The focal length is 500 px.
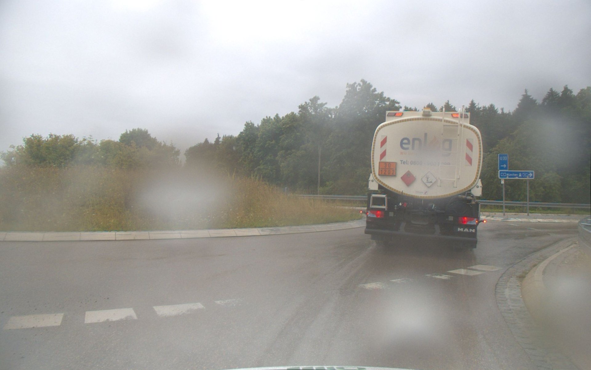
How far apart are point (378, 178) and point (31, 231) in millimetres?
8782

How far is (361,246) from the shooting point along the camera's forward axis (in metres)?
10.8

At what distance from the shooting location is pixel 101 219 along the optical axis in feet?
46.9

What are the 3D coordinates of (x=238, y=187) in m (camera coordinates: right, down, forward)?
(-1.95, 0.18, 15.59)

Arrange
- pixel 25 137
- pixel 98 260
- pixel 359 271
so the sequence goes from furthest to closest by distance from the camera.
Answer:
pixel 25 137 → pixel 98 260 → pixel 359 271

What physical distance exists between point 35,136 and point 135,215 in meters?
9.86

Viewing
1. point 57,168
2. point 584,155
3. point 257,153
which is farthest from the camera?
point 584,155

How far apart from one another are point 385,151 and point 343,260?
8.52 ft

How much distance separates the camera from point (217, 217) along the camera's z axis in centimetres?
1548

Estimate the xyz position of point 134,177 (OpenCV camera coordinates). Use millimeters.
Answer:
(-4953, -129, 14812)

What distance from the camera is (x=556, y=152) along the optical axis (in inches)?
1752

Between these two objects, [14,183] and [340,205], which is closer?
[340,205]

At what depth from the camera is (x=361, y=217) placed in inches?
435

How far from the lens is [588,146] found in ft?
141

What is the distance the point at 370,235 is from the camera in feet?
35.9

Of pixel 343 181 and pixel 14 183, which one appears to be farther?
pixel 14 183

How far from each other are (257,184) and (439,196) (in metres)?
6.60

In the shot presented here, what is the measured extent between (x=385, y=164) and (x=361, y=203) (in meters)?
0.99

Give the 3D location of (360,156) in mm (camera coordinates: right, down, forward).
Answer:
(1352, -551, 11148)

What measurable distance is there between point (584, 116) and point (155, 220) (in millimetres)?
40549

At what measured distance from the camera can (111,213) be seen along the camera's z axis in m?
14.6

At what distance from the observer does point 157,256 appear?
14.8 metres

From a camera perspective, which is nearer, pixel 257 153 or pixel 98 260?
pixel 98 260
